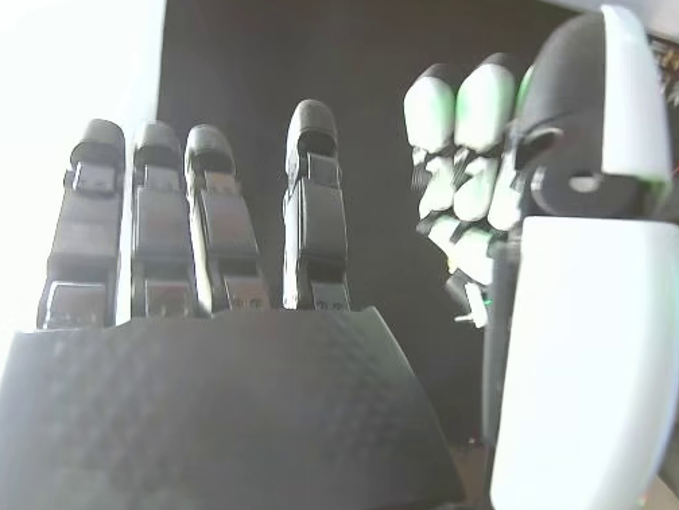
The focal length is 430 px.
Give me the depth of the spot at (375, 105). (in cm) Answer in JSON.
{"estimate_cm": 88.0}
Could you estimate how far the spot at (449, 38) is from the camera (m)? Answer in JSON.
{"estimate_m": 0.825}
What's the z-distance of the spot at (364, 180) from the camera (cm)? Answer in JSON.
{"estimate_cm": 93.7}
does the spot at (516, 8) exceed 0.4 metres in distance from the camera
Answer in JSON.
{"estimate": true}
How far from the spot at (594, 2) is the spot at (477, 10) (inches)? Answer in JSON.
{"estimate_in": 8.8}
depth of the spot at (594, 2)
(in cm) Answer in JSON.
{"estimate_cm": 63.4}
